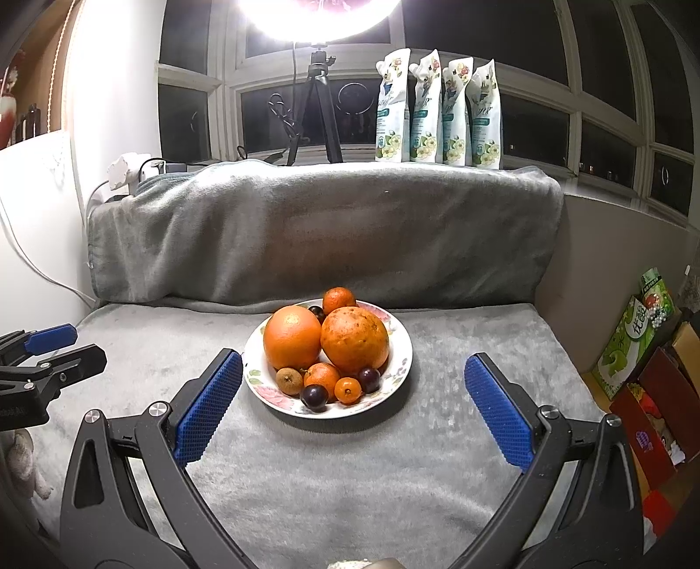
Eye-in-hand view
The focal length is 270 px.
Query: If you measured from the camera, would point (181, 145) or point (418, 201) be closer? Tell me briefly.
Result: It's point (418, 201).
Query: How much distance separates the camera from point (379, 117) (inches)? Tell me briefly.
Result: The depth is 17.3in.
Query: Say which is nearer to the lens: point (198, 265) or point (282, 57). Tell me briefly.
Result: Point (198, 265), it seems.
Query: between point (496, 93) and point (224, 391) which is further from camera
Tell me briefly.
Result: Farther: point (496, 93)
